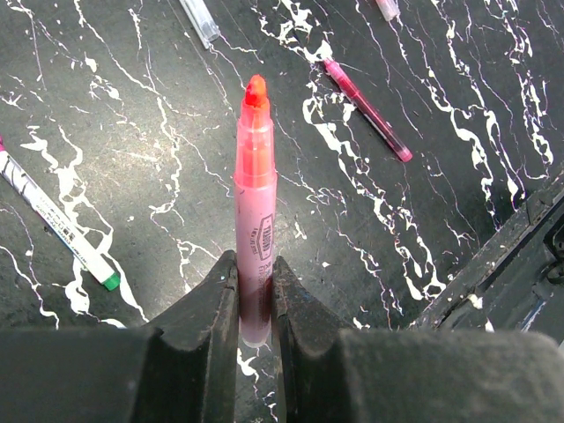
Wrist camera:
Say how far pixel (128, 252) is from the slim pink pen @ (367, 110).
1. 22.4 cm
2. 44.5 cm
1
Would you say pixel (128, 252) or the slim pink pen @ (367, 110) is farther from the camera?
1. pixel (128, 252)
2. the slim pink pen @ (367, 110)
2
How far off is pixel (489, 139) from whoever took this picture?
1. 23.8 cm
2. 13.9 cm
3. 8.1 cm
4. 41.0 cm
4
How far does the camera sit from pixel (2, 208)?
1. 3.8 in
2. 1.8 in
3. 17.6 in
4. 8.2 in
4
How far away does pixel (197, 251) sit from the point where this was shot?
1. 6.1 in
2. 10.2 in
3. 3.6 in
2
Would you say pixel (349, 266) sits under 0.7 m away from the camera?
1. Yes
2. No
1
